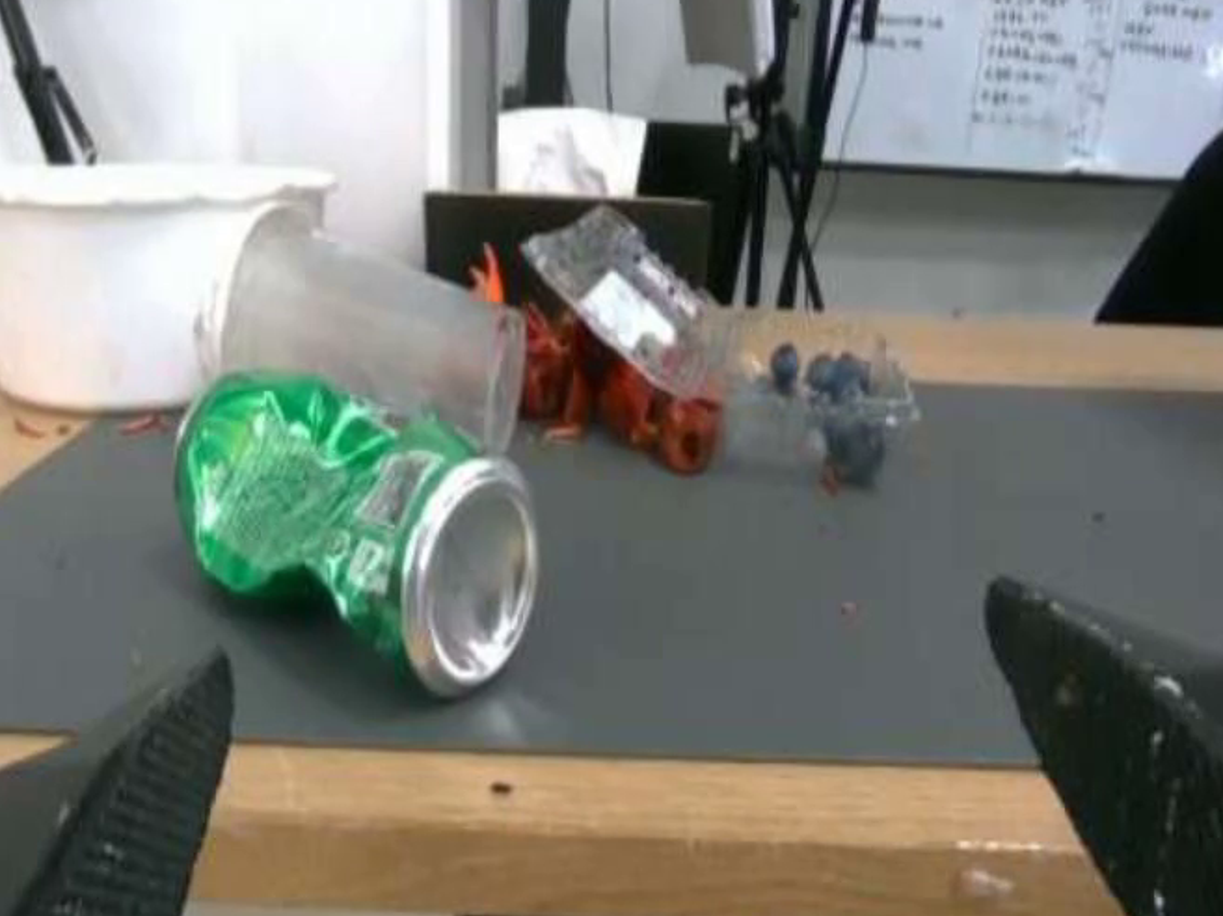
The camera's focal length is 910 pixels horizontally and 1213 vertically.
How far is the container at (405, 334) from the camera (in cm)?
42.6
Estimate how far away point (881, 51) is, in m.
2.382
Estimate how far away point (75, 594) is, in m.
0.320
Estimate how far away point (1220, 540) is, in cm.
39.8
